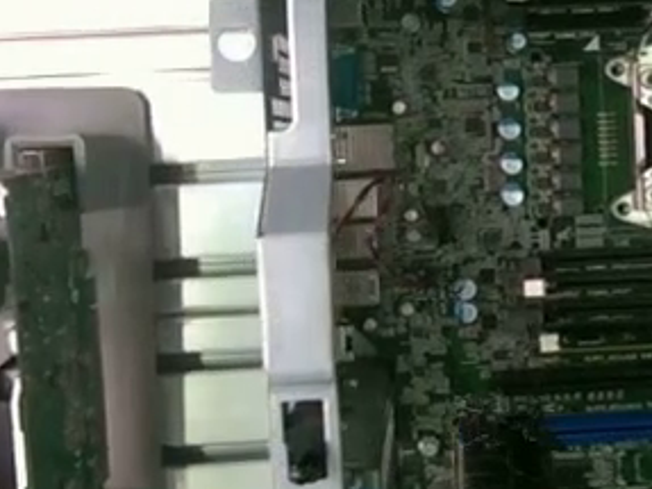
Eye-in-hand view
Depth ordering question: the green strip at (x=51, y=362) in front of the spot at pixel (x=198, y=371) relative to the camera? Answer: yes
Identify whichever of the spot at pixel (x=498, y=171) and the spot at pixel (x=362, y=487) lies farther from the camera. Answer: the spot at pixel (x=498, y=171)
So which is further, the spot at pixel (x=287, y=169) or the spot at pixel (x=239, y=330)? Answer: the spot at pixel (x=239, y=330)
what depth is the spot at pixel (x=92, y=478) at
(Unit: centimetres) Answer: about 36.9 cm
What's the range from the camera to the spot at pixel (x=630, y=358) in centimetres? Answer: about 35.5 cm
What's the 3D distance the spot at pixel (x=92, y=478) to the green strip at (x=51, y=362) in centimetres? Answer: about 6.0 cm
